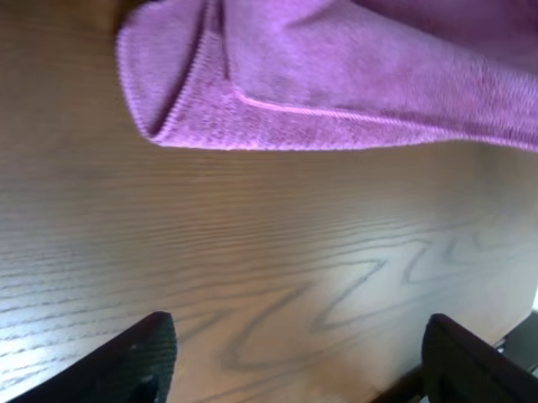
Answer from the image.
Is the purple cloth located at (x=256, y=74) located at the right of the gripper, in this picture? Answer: no
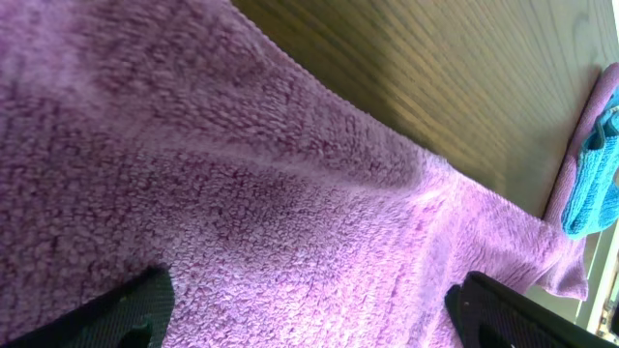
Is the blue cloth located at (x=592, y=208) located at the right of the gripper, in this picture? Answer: yes
